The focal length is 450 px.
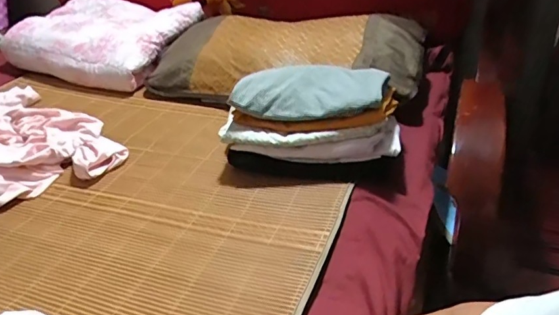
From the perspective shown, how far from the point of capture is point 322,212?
26.51 inches

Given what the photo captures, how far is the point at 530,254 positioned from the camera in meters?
0.70

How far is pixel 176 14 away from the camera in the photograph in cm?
128.1

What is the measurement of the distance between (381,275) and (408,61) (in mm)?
547

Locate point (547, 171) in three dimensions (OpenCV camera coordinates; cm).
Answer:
(61.1, 3.2, 100.8)

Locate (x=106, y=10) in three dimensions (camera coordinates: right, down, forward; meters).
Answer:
(-0.522, -0.443, 1.362)

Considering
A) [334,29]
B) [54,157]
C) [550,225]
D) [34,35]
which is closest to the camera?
[550,225]

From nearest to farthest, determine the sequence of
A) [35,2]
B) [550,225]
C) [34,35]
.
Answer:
[550,225] < [34,35] < [35,2]

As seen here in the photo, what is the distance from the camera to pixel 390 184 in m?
0.71

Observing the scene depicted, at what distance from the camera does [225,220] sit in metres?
0.70

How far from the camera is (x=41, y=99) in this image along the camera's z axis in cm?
112.2

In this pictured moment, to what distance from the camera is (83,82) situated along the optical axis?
1150 mm

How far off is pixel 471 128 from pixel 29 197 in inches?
29.64

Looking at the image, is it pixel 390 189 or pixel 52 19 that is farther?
pixel 52 19

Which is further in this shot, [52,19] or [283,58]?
[52,19]

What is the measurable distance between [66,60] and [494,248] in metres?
1.08

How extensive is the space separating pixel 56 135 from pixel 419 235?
2.367 feet

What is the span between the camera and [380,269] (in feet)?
1.97

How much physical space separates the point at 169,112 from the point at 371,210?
0.57m

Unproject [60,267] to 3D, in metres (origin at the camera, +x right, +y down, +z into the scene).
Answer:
(-0.309, 0.155, 0.642)

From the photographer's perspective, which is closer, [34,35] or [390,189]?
[390,189]

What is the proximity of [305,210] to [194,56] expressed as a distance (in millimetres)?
592

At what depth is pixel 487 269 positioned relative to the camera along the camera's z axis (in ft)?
2.38
